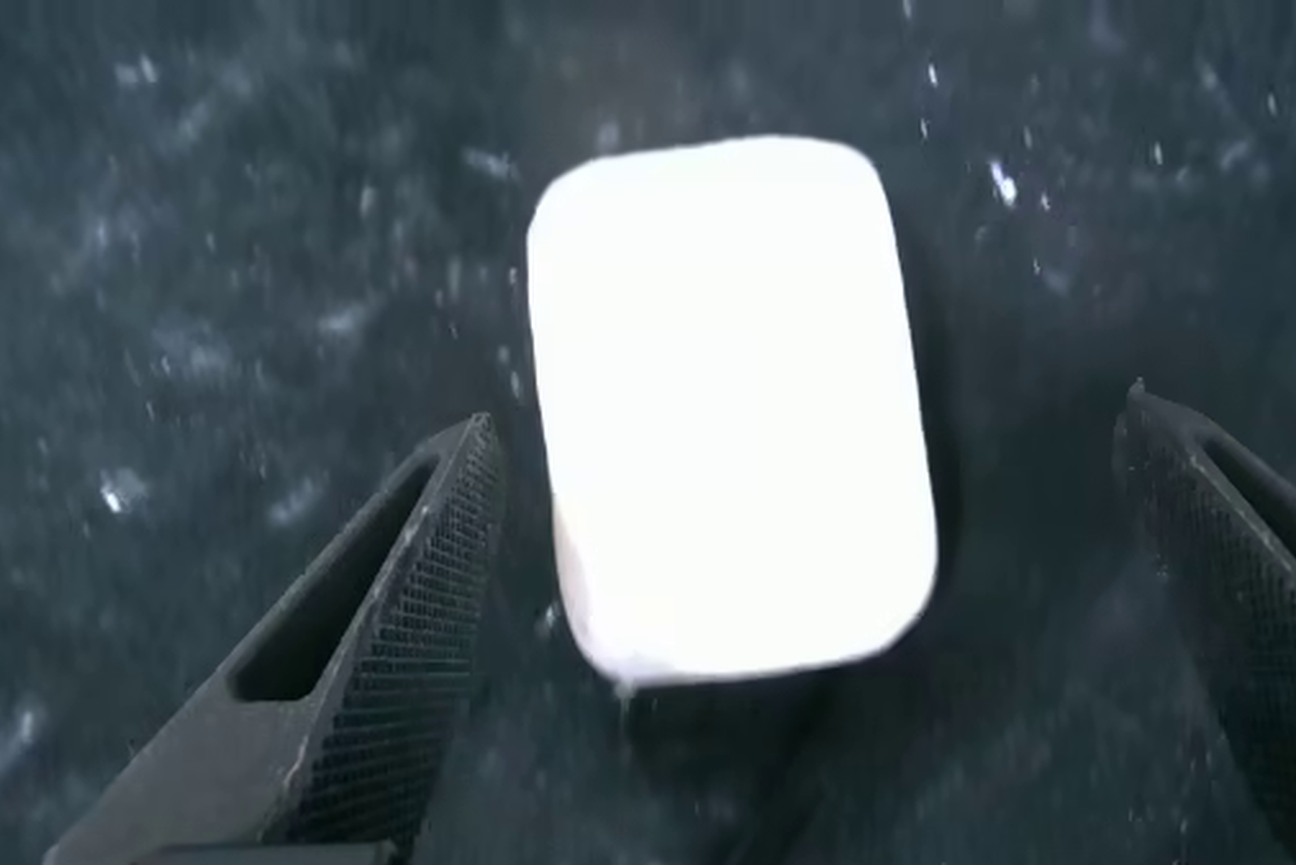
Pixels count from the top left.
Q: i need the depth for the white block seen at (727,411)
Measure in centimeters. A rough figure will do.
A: I'd estimate 13 cm.
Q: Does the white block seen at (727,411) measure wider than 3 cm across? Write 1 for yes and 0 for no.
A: 1
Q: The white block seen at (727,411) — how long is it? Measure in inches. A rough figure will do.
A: I make the white block seen at (727,411) about 3 in.
